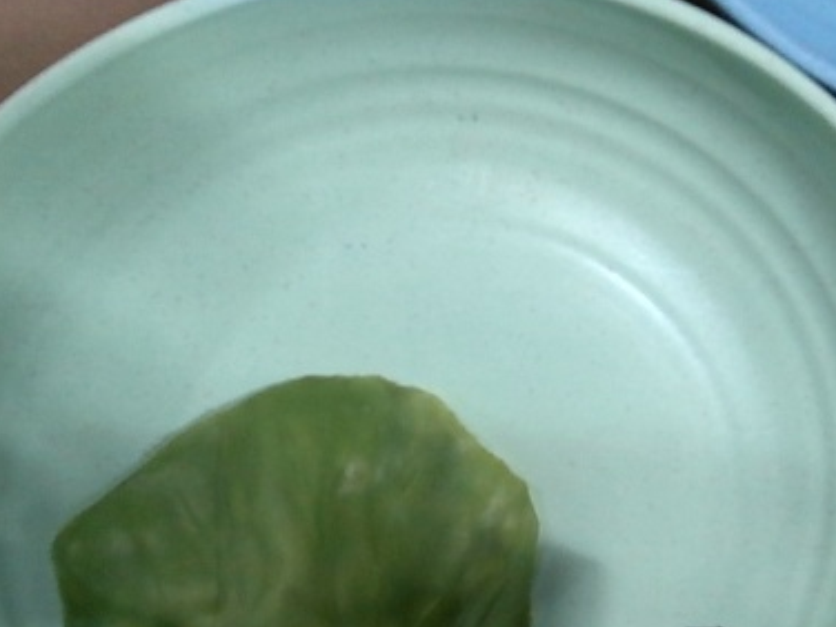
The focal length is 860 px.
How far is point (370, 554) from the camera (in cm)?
14.4
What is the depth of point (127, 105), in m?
0.125
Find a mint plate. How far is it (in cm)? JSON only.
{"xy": [663, 239], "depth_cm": 15.4}
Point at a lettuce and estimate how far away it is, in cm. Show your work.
Pixel: (332, 619)
Endpoints: (64, 625), (531, 615)
Size in the image = sqrt((531 - 64)**2 + (625 - 615)**2) = 467 px
Real size ~ 8.1 cm
Depth = focal length * real size / size in the image = 860 * 8.1 / 467 = 14.9 cm
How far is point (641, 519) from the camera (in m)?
0.162
